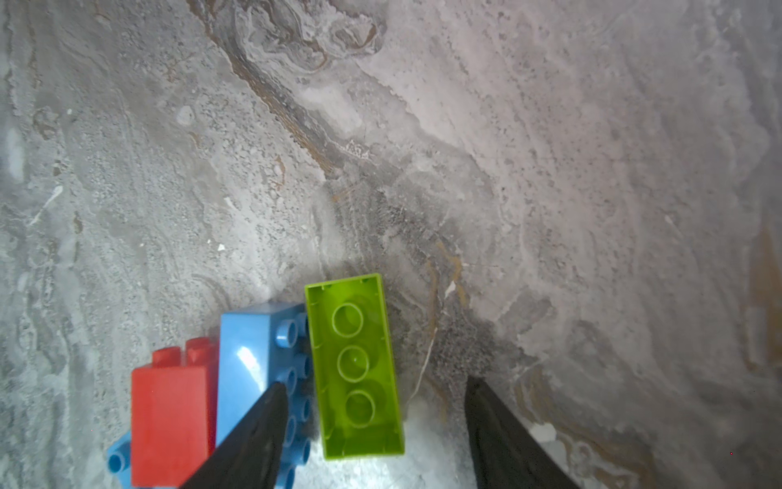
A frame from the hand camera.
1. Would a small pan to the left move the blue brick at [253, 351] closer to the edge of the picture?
no
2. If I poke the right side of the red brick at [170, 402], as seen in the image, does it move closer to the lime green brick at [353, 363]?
no
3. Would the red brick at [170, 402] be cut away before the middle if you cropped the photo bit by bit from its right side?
no
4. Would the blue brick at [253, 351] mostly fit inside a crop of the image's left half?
yes
